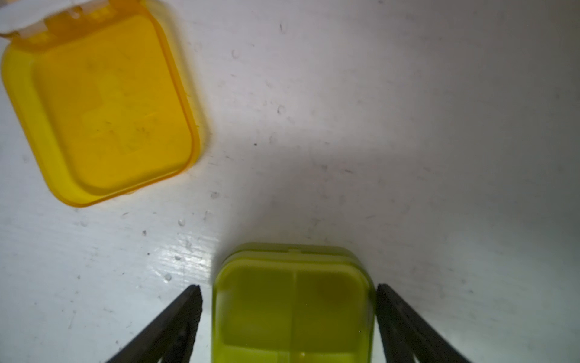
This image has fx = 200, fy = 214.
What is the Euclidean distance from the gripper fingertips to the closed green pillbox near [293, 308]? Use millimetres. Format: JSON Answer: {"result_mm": 10}
